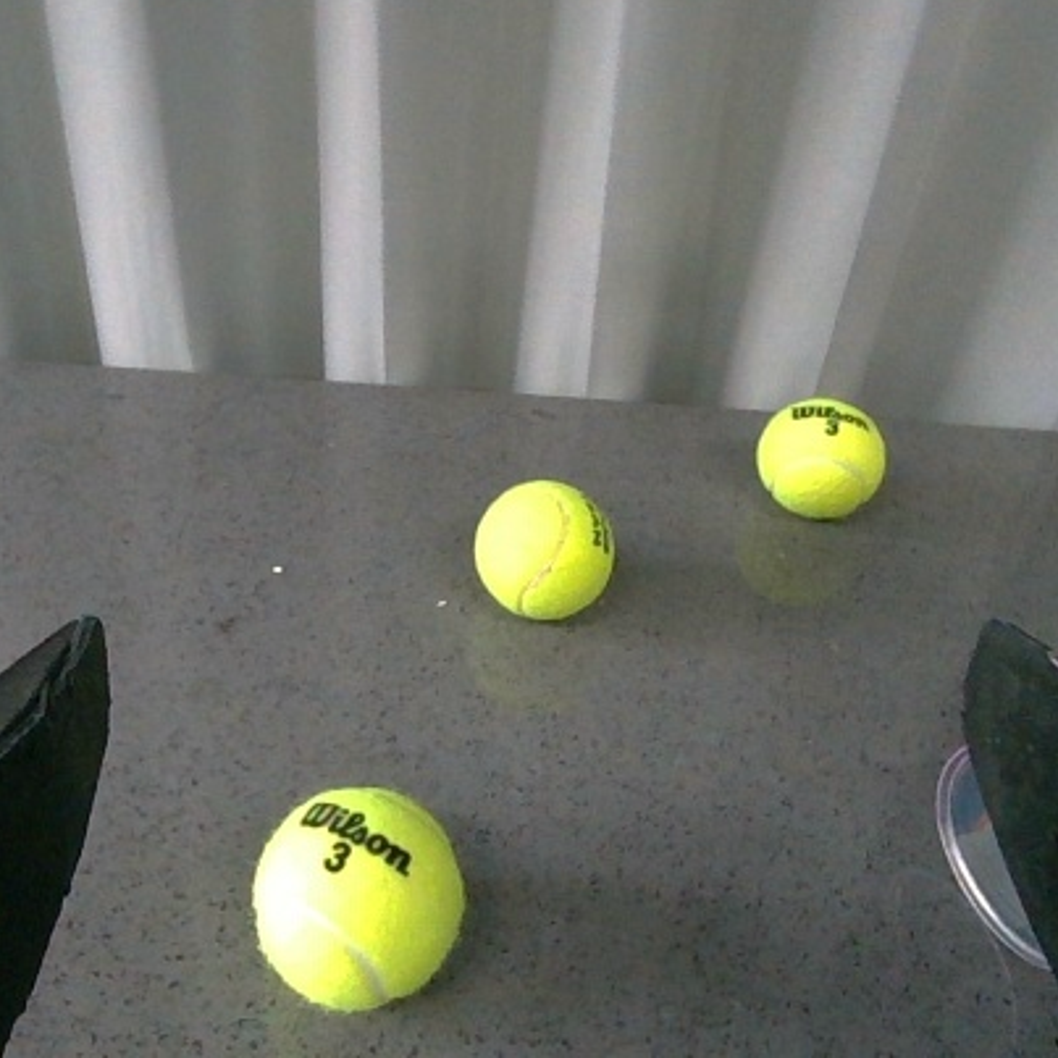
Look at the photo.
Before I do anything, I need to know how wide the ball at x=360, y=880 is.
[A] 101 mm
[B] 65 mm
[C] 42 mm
[B] 65 mm
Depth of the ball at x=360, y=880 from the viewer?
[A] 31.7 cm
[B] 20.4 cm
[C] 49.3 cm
[A] 31.7 cm
